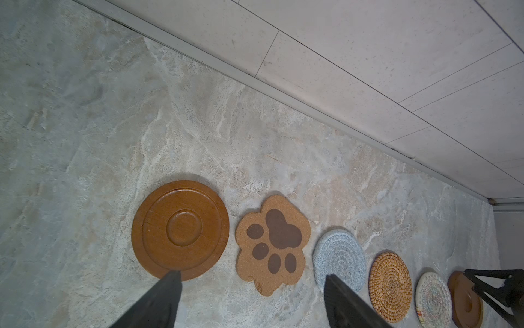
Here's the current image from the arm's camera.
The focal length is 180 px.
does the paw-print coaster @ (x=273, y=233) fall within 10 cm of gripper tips No
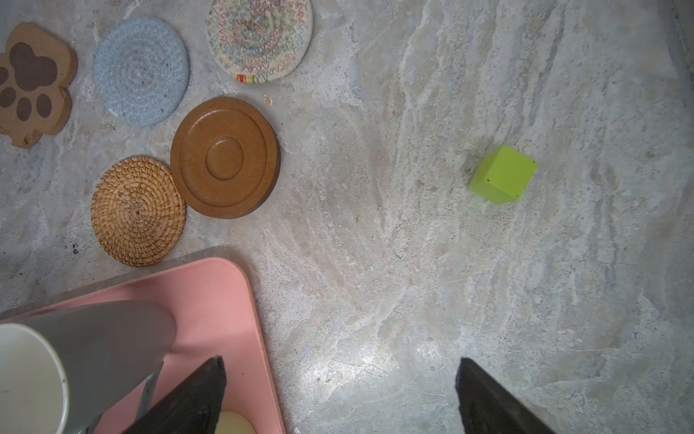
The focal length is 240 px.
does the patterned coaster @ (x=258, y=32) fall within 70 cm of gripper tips Yes
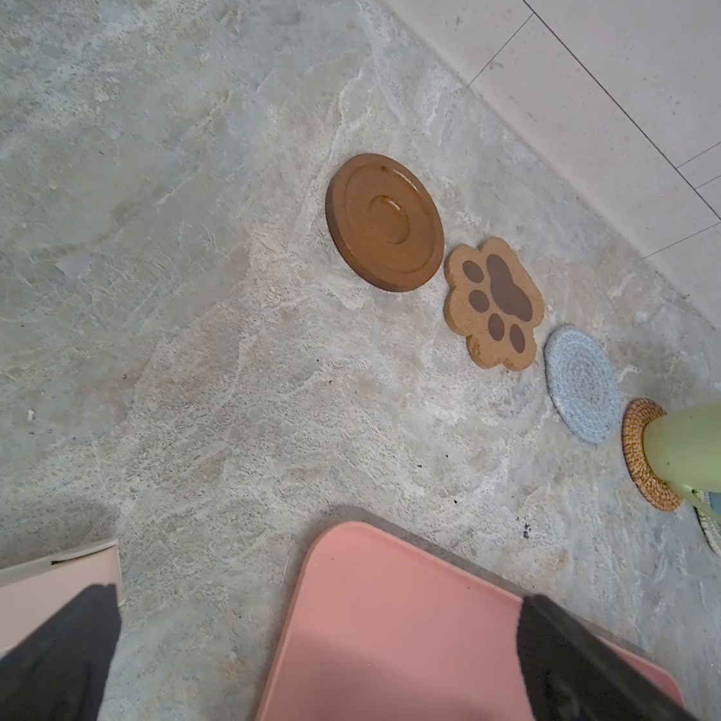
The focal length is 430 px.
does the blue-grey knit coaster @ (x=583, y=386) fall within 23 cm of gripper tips No
